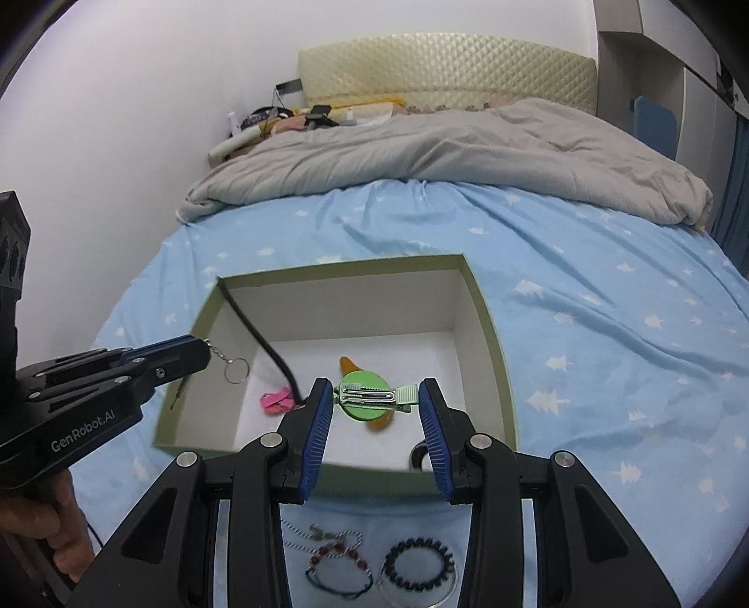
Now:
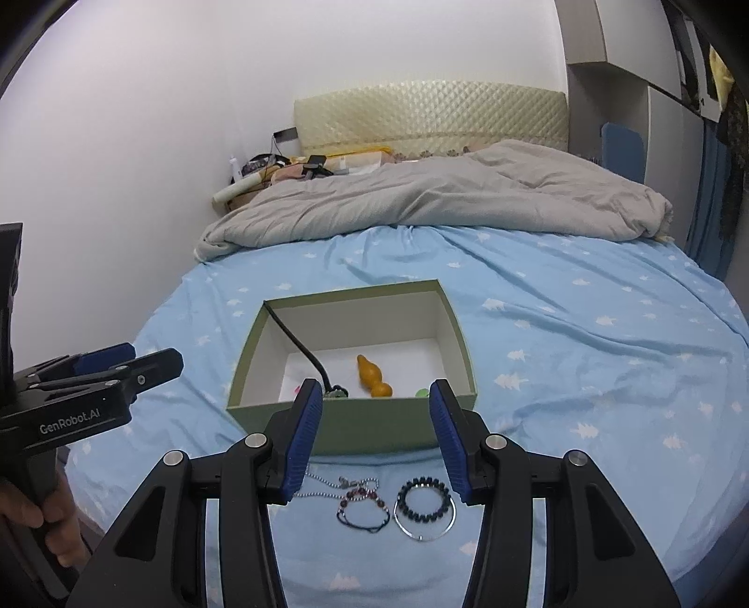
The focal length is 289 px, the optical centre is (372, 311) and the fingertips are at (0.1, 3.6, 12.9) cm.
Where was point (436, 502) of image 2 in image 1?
[434, 568]
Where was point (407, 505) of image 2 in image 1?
[396, 570]
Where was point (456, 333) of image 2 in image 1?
[485, 330]
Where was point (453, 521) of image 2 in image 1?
[453, 590]
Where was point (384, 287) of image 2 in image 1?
[389, 261]
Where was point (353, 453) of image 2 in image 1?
[330, 497]
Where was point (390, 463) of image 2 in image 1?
[378, 515]
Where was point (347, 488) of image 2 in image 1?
[321, 541]
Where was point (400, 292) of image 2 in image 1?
[411, 269]
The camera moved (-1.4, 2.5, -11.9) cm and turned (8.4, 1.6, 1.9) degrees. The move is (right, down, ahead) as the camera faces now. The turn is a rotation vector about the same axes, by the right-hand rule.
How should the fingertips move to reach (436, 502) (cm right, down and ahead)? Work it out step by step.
Same point in image 1: (434, 568)
Lens distortion: too large to triangulate
Depth by eye ≈ 24.7 cm
Right of the camera ≈ 6.7 cm
Down from the camera ≈ 19.8 cm
From the fingertips = (right, down, depth) - fingertips = (6.7, 19.8, 24.7) - (0.1, 3.6, 12.9) = (6.6, 16.2, 11.8) cm
Would closing now pinch that exact spot? no
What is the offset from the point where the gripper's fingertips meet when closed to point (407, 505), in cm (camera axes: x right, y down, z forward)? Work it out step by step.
Same point in image 1: (396, 570)
Lens distortion: too large to triangulate
Depth by eye ≈ 24.8 cm
Right of the camera ≈ 3.6 cm
Down from the camera ≈ 20.0 cm
From the fingertips = (right, down, depth) - fingertips = (3.6, 20.0, 24.8) - (0.1, 3.6, 12.9) = (3.5, 16.4, 11.9) cm
Would closing now pinch that exact spot? no
